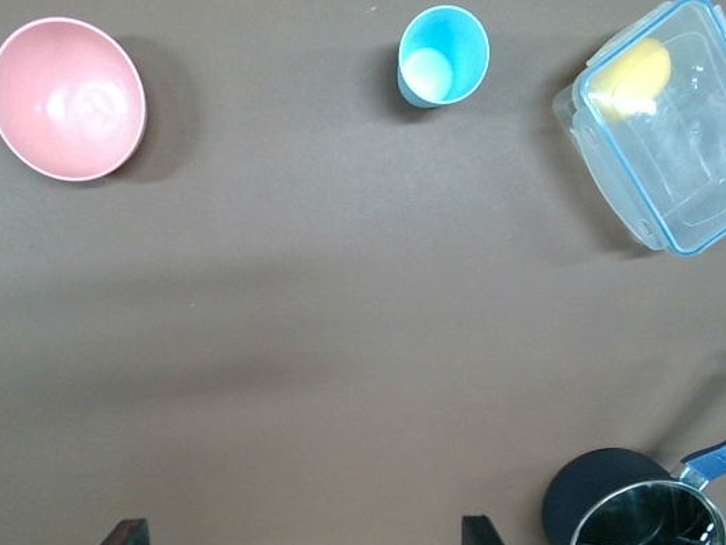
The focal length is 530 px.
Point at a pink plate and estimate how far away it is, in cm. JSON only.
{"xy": [64, 88], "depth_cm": 50.8}
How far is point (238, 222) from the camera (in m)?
0.553
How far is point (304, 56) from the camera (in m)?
0.519
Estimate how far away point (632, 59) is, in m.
0.470
